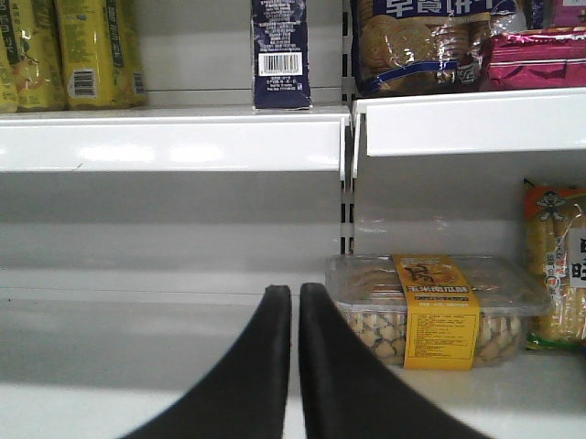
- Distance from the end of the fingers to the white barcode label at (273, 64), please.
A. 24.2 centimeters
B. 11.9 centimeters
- A
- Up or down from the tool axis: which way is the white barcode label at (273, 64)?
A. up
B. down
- A
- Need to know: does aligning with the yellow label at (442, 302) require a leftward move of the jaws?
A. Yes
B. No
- B
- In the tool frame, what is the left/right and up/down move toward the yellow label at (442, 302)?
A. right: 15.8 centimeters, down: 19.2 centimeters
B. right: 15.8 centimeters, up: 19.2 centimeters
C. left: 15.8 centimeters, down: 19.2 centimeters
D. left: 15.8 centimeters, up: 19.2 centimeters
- A
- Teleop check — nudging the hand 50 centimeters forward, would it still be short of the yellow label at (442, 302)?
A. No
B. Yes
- A
